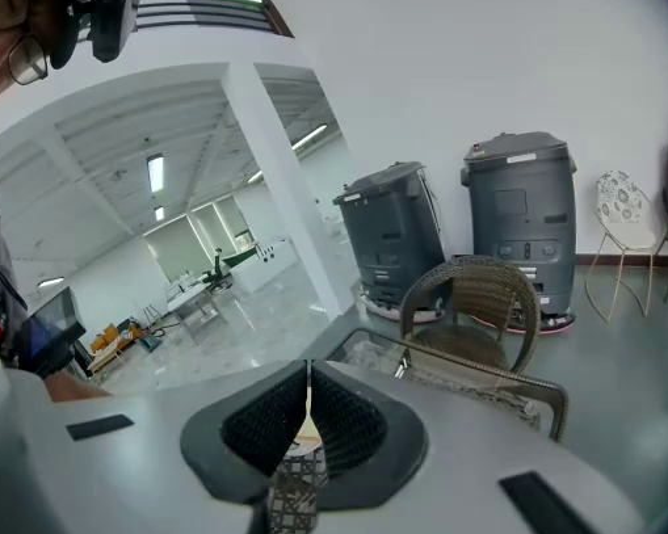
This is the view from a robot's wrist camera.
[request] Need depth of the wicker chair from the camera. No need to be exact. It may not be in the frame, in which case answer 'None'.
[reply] about 0.8 metres
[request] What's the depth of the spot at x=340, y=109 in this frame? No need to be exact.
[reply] about 1.7 metres
